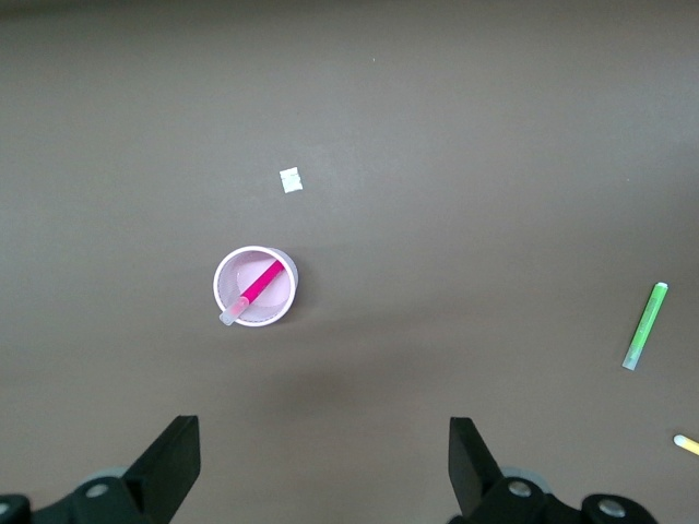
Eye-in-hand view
From the jaws, how far left or right is the pink marker at (258, 286) in millimeters?

Approximately 100 millimetres to the left.

The small white scrap at (289, 175) within 200 millimetres of the fingers' ends?

No

In the end effector's frame, where vertically is the pink marker at (258, 286) compared with the gripper's line of pointing in millimeters?

Looks like 11 millimetres up.

